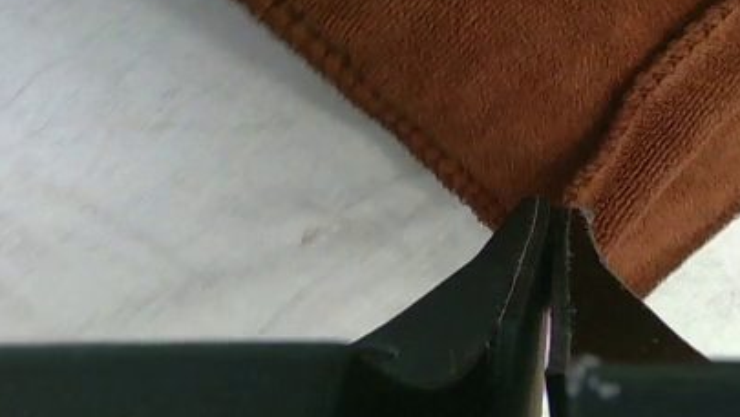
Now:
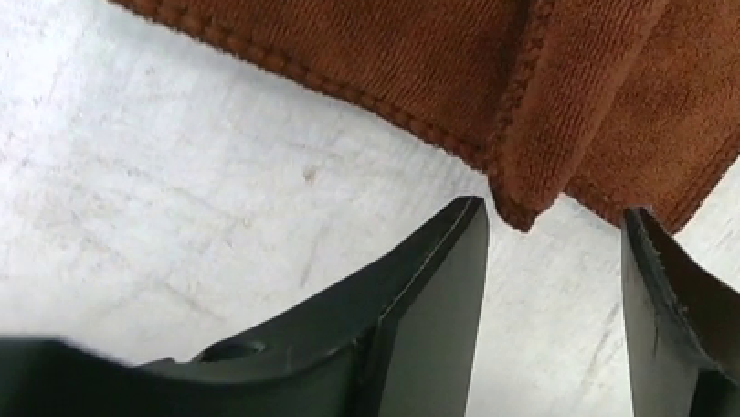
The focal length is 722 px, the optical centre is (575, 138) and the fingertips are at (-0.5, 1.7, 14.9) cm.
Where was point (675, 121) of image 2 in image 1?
[669, 206]
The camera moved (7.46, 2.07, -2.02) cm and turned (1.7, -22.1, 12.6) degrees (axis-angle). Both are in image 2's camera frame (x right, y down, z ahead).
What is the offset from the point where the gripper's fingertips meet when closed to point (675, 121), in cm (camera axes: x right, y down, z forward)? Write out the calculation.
Same point in image 1: (669, 206)
Lens distortion: small
With the camera's turn undone = (669, 206) rotated by (-1.7, 22.1, -12.6) degrees = (1000, 180)
Shift in x = 1000 - 675 = 325 px
Pixels from centre = 1000 - 575 = 425 px
Depth = (focal length · move right - pixels from centre · move ahead) / shift = (722 · 7.46 - 425 · (-2.02)) / 325 = (5386.12 - (-858.5)) / 325 = 6244.62 / 325 = 19.2 cm
Right of the camera = (x - centre x) · depth / focal length = (675 - 575) · 19.2 / 722 = 2.7 cm
Down from the camera = (y - centre y) · depth / focal length = (121 - 138) · 19.2 / 722 = -0.5 cm
Offset = (right, down, depth) - fingertips = (2.7, -0.5, 19.2) - (-0.5, 1.7, 14.9) = (3.2, -2.2, 4.3) cm
Between the fingers? no
